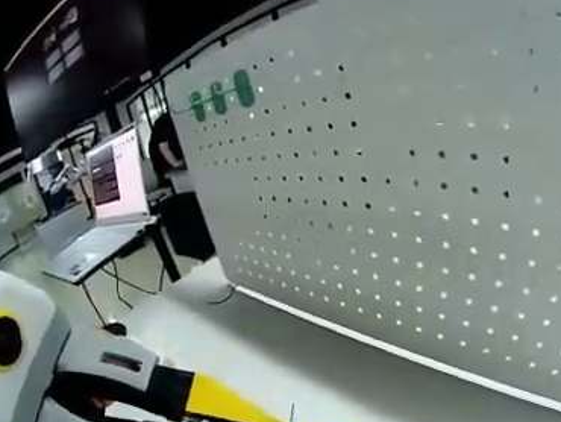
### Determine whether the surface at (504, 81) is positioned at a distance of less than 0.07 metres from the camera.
no

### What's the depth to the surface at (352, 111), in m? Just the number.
0.264

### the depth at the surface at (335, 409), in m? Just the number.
0.279

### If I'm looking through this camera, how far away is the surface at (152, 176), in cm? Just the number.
401.8

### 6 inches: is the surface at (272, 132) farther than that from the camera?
yes

